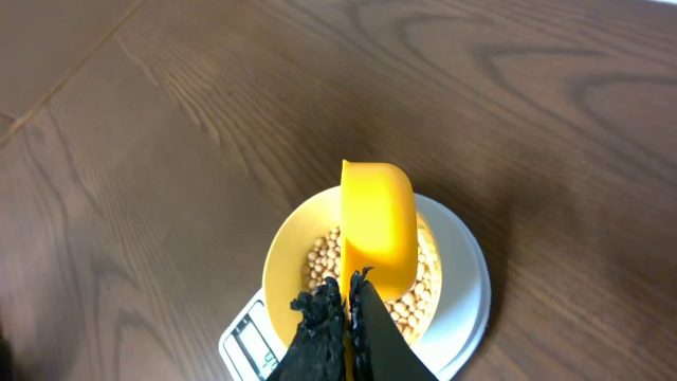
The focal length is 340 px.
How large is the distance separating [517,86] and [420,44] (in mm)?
118

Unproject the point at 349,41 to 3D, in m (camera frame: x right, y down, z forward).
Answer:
(0.018, -0.182, 0.424)

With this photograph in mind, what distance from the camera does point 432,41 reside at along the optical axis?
1.222 feet

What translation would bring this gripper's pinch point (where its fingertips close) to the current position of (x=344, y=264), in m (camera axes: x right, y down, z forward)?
(0.004, -0.007, 0.031)

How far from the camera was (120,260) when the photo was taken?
16.57 inches

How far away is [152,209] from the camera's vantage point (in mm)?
437

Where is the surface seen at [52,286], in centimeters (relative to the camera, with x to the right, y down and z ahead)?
(-37.6, 13.0, 45.2)

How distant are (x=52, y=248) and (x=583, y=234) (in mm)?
633

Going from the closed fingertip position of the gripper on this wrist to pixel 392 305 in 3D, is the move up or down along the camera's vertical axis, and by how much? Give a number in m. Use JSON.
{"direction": "down", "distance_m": 0.043}

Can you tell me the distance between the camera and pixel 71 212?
19.82 inches

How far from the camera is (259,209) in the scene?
370mm

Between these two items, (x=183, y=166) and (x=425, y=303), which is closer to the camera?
(x=425, y=303)

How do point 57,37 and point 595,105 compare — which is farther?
point 57,37

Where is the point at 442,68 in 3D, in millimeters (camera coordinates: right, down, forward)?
(111, -124, 353)

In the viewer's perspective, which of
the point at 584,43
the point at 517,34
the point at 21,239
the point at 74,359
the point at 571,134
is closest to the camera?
the point at 571,134

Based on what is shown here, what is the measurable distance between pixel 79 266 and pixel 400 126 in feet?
1.463

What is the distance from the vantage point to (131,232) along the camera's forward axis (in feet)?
1.425

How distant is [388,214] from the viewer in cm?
13.1

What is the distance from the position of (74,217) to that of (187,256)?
247 mm

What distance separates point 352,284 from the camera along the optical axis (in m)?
0.089

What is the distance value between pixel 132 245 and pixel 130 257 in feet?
0.053

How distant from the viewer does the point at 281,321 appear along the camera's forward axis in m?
0.224

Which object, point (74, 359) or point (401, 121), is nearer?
point (401, 121)

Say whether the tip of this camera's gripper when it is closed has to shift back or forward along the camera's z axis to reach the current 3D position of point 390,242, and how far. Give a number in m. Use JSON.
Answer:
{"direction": "forward", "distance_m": 0.034}

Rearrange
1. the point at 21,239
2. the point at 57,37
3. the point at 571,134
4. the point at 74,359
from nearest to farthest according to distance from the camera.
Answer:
the point at 571,134
the point at 74,359
the point at 21,239
the point at 57,37

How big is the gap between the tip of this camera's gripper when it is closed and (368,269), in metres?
0.033

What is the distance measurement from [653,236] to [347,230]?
0.233 meters
